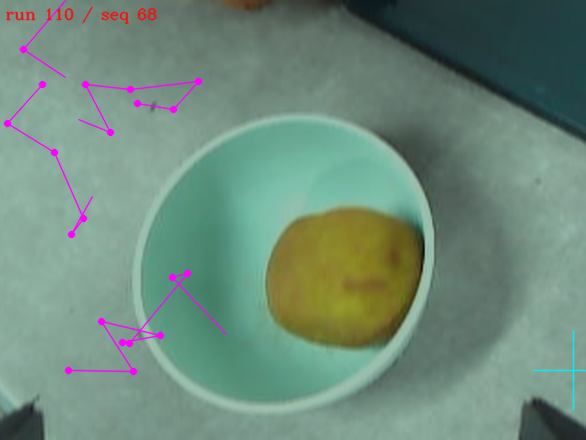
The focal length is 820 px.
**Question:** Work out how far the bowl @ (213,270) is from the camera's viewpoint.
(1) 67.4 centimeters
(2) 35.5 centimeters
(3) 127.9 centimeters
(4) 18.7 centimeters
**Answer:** 2

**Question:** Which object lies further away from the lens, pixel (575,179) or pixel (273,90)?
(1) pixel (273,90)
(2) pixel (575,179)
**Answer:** 1

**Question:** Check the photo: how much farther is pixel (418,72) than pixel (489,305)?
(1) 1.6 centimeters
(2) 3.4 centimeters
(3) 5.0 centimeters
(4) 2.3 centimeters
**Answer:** 3

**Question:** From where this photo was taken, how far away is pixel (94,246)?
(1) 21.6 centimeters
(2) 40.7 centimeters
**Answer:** 2

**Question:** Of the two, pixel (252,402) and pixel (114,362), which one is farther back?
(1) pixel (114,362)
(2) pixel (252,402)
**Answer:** 1

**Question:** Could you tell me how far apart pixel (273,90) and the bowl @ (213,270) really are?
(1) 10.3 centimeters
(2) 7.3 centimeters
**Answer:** 1

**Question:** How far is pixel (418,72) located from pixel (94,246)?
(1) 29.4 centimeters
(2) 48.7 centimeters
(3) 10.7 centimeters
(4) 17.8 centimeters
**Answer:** 4

